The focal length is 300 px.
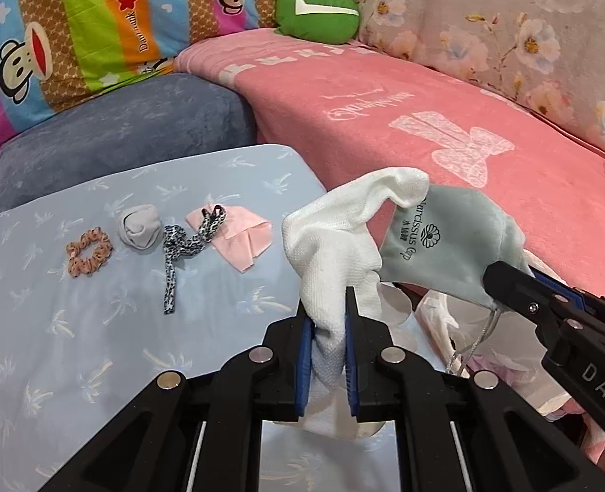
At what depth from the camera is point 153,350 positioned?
264 millimetres

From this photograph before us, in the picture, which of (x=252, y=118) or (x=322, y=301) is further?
(x=252, y=118)

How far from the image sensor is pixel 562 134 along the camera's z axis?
64.3 centimetres

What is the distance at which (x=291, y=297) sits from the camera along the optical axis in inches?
12.60

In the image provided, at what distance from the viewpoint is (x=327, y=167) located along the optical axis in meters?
0.578

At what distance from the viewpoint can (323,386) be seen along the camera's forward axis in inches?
4.28

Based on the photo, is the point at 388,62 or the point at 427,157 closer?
the point at 427,157

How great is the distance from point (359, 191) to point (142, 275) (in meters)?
0.294

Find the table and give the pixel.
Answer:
[77,365]

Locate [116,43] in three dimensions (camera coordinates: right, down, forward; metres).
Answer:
(-0.576, -0.577, 0.621)

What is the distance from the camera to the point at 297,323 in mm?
97

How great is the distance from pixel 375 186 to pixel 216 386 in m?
0.101

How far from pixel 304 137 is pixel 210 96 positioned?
31.8cm

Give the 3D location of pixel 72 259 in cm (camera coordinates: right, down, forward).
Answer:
(-29.3, 2.4, 30.3)

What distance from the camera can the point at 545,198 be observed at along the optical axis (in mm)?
409

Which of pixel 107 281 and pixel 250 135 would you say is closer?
pixel 107 281

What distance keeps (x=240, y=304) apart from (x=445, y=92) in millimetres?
769

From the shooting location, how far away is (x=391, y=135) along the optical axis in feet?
1.580
